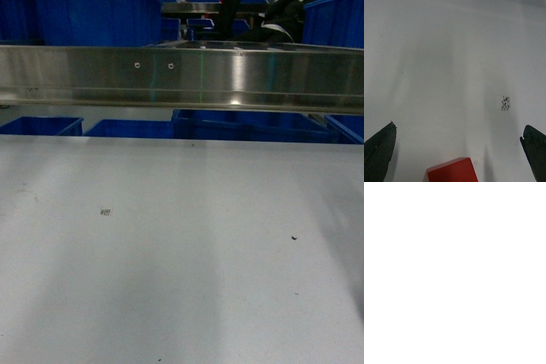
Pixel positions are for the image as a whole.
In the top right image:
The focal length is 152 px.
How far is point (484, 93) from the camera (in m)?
0.18
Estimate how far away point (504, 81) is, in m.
0.20
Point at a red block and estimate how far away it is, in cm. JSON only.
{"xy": [452, 171], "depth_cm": 12.1}
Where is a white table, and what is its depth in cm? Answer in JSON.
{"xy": [442, 57], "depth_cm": 19.4}
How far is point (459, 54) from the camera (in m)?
0.20
